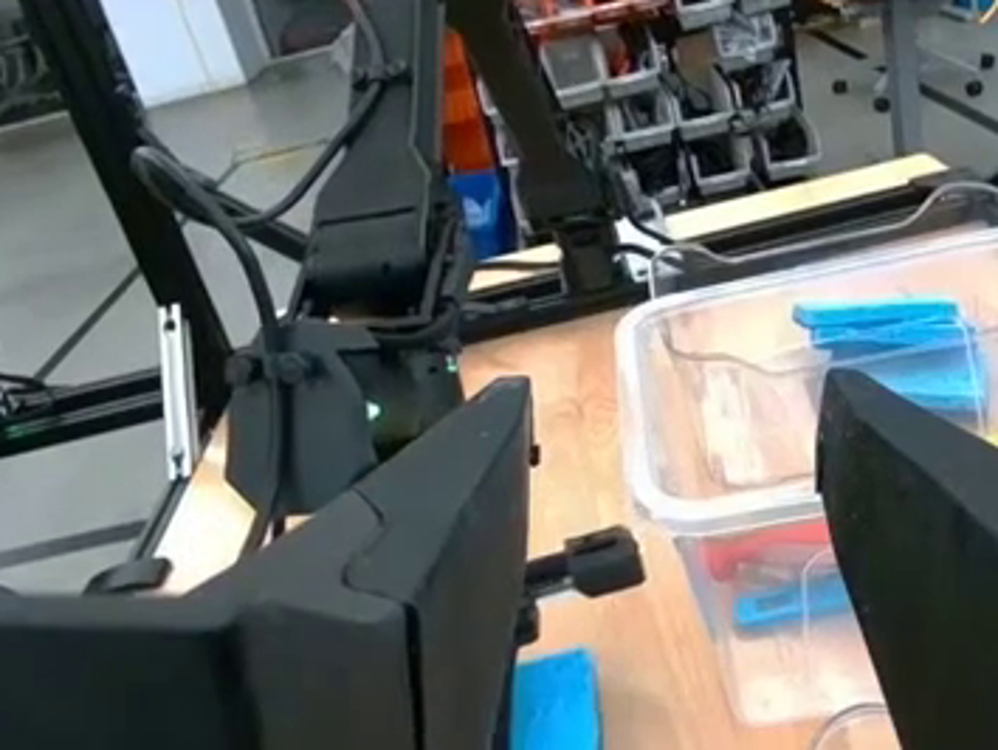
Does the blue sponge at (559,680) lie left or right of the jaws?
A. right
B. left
B. left

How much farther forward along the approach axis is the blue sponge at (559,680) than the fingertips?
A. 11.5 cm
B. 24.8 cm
B. 24.8 cm

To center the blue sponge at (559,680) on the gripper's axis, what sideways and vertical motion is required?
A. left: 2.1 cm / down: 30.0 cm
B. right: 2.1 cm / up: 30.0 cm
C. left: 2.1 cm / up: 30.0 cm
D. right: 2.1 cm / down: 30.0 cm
A. left: 2.1 cm / down: 30.0 cm

